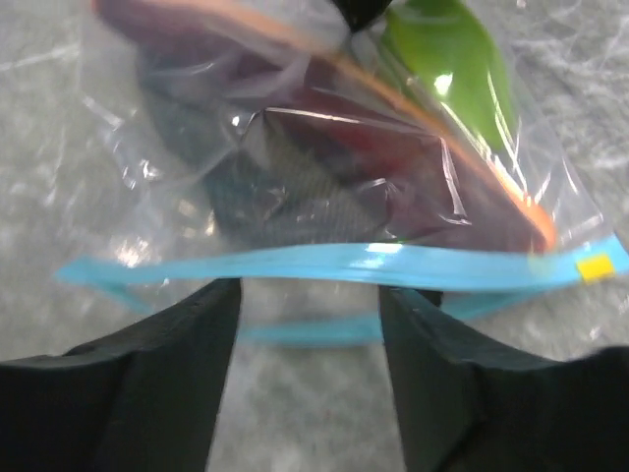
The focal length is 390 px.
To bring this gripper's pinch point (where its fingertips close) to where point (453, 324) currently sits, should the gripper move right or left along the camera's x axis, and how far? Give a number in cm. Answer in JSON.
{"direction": "right", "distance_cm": 3.7}

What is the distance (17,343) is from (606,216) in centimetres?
33.2

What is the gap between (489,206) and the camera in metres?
0.174

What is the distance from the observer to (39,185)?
0.213 m

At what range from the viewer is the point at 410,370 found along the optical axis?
95 millimetres

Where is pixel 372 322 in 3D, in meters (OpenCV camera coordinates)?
(0.027, 0.047, 0.205)

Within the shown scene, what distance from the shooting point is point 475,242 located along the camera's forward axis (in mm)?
164

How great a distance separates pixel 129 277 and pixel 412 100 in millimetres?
171

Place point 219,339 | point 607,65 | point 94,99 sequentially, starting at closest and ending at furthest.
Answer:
point 219,339 < point 94,99 < point 607,65

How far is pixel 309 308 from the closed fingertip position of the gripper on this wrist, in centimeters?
6.0

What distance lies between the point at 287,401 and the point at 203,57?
17.3cm

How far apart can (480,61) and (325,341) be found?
0.535ft

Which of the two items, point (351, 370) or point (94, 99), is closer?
point (351, 370)

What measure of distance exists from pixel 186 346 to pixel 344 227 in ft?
0.309

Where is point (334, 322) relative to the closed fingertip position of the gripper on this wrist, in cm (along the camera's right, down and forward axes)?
(1.2, 2.8, 5.6)

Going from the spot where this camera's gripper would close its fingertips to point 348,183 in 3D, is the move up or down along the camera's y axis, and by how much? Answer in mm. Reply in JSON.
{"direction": "up", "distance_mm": 41}

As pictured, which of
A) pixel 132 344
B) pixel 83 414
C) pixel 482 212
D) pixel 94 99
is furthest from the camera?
pixel 94 99

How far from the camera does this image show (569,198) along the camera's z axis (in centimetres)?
22.8

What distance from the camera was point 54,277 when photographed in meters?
0.203

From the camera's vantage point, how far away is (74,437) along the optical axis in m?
0.056

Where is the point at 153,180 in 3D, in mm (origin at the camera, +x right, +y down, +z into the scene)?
(-95, -30, 217)

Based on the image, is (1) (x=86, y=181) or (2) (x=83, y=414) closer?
(2) (x=83, y=414)

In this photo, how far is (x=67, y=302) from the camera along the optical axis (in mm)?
201

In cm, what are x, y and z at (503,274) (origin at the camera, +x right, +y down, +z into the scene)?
(7.0, 1.6, 14.9)

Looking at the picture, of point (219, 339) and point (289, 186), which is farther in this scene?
point (289, 186)

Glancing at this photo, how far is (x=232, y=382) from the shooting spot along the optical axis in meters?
0.196

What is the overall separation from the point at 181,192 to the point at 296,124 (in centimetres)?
8.3
